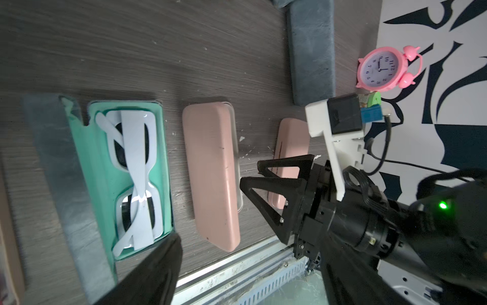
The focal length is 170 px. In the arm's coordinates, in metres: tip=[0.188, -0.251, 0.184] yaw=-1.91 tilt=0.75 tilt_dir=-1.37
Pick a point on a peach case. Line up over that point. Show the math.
Peach case: at (208, 120)
Going straight down, the gripper lands at: (168, 178)
Error right in the image ≈ 0.028 m
Error up in the image ≈ 0.069 m
Image right, in the arm's axes = (cos(yaw), sin(yaw)) = (cos(-1.91), sin(-1.91)) = (-0.333, -0.943)
Image up, in the arm's axes = (-sin(yaw), cos(yaw)) = (0.943, -0.333)
Move = error right × image right + error up × image up = 0.028 × (-0.333, -0.943) + 0.069 × (0.943, -0.333) = (0.056, -0.049) m
Target = tip + move = (0.188, -0.251) + (0.056, -0.049) = (0.244, -0.300) m
Distance to move = √(0.056² + (-0.049)²) = 0.074 m
Lined up already (within 0.02 m)? 0.074 ≥ 0.02, so no
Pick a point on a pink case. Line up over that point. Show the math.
Pink case: at (293, 135)
Going straight down, the gripper lands at: (168, 178)
Error right in the image ≈ 0.210 m
Error up in the image ≈ 0.049 m
Image right, in the arm's axes = (cos(yaw), sin(yaw)) = (cos(-1.91), sin(-1.91)) = (-0.333, -0.943)
Image up, in the arm's axes = (-sin(yaw), cos(yaw)) = (0.943, -0.333)
Move = error right × image right + error up × image up = 0.210 × (-0.333, -0.943) + 0.049 × (0.943, -0.333) = (-0.024, -0.214) m
Target = tip + move = (0.188, -0.251) + (-0.024, -0.214) = (0.164, -0.465) m
Distance to move = √((-0.024)² + (-0.214)²) = 0.215 m
Lined up already (within 0.02 m)? 0.215 ≥ 0.02, so no
